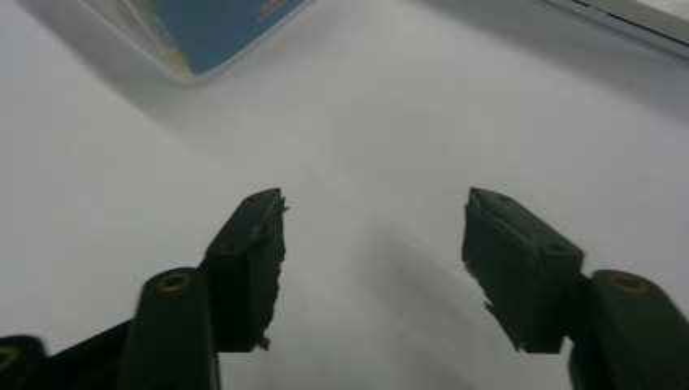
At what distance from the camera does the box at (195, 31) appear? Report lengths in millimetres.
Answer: That's 161 mm.
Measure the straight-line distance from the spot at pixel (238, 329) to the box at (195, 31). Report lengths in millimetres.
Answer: Roughly 143 mm.
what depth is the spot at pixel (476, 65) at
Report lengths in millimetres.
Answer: The camera is 183 mm from the spot at pixel (476, 65).
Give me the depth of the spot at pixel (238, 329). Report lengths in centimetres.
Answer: The camera is 7.1 cm from the spot at pixel (238, 329).
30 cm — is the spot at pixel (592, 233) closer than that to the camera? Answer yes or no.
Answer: Yes
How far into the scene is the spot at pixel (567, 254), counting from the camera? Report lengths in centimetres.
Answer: It's 6.7 cm away.
